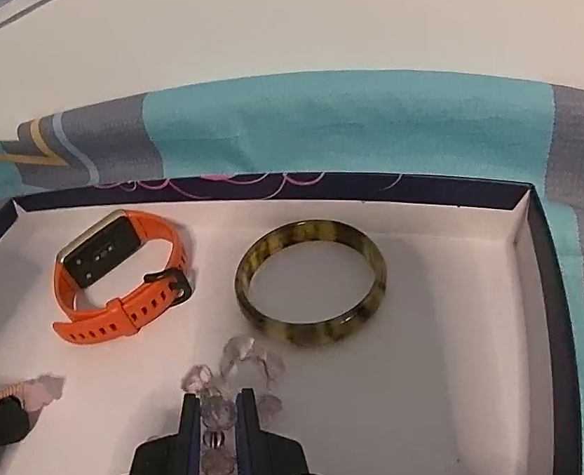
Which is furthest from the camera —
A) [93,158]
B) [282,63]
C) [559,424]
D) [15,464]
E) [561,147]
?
[93,158]

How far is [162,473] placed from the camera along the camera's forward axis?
3.01 inches

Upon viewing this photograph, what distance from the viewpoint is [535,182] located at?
0.224 m

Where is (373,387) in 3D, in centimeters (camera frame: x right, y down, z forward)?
(2.9, 5.0, 13.9)

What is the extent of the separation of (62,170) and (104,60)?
0.361ft

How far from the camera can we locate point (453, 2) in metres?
0.196

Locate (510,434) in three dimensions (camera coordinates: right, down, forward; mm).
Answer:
(75, 60, 117)

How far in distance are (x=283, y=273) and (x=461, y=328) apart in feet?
0.255

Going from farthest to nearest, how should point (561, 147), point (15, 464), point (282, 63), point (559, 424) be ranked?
point (282, 63), point (561, 147), point (15, 464), point (559, 424)

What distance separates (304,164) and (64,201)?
14.8cm

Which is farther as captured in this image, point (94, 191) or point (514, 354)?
point (94, 191)

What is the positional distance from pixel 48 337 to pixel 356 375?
5.70 inches

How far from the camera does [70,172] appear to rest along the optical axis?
0.325m

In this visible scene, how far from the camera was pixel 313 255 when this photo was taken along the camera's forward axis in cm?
18.9

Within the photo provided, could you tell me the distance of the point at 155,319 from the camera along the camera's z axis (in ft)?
0.580

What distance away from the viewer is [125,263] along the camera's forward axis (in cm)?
20.9

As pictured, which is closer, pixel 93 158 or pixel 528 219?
pixel 528 219

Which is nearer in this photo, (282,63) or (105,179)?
(282,63)

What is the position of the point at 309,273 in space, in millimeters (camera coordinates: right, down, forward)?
(7, 15, 182)

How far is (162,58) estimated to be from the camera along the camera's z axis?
0.262 metres

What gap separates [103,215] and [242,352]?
12.9 cm

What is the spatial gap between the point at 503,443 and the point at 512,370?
1.10 inches

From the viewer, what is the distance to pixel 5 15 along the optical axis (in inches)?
9.94
